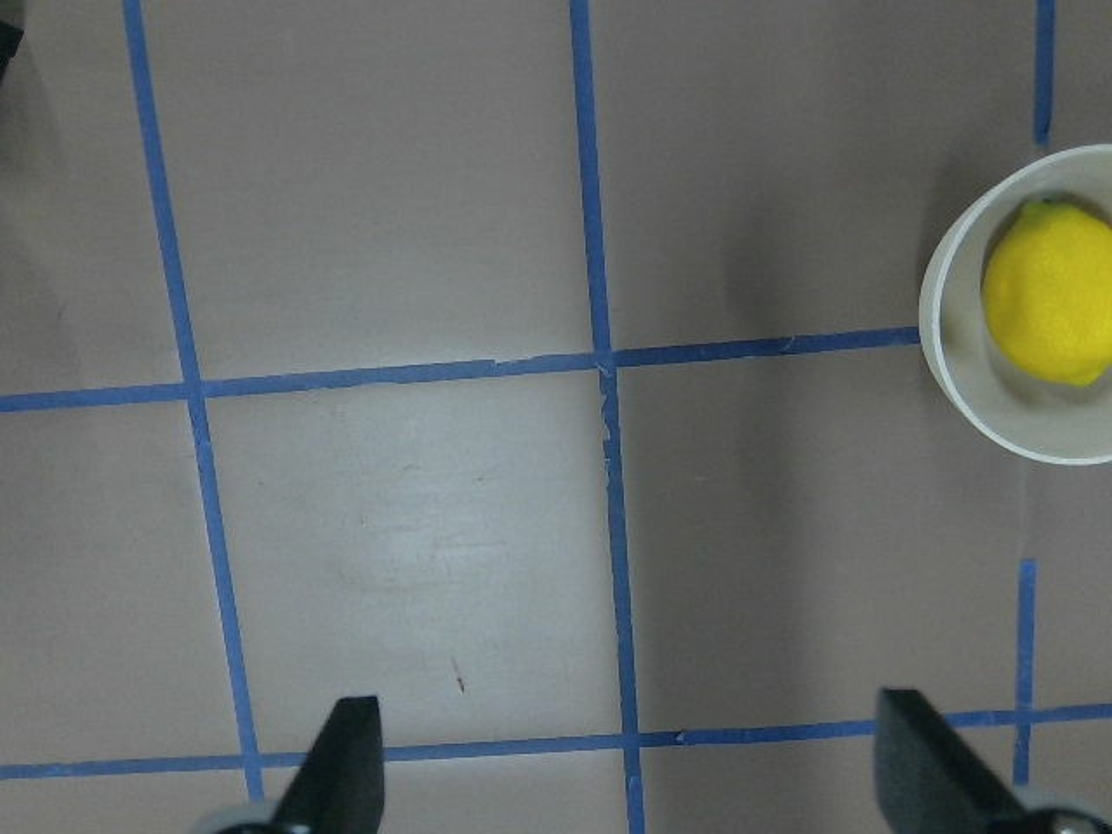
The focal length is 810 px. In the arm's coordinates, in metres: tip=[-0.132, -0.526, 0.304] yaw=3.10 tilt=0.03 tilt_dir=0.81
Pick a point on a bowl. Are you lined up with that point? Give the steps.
Bowl: pixel (973, 417)
Spot straight below the gripper: (596, 445)
Gap right in the picture ≈ 0.181 m
Gap up in the picture ≈ 0.023 m
Picture right, in the arm's axes = (cos(yaw), sin(yaw)) = (cos(3.10), sin(3.10)) = (-0.999, 0.042)
Picture up, in the arm's axes = (-sin(yaw), cos(yaw)) = (-0.042, -0.999)
Move = gap right × picture right + gap up × picture up = 0.181 × (-0.999, 0.042) + 0.023 × (-0.042, -0.999) = (-0.182, -0.015) m
New position = tip + move = (-0.132, -0.526) + (-0.182, -0.015) = (-0.314, -0.541) m
Length of the move = √((-0.182)² + (-0.015)²) = 0.183 m
Lined up (within 0.02 m)? 0.183 ≥ 0.02, so no
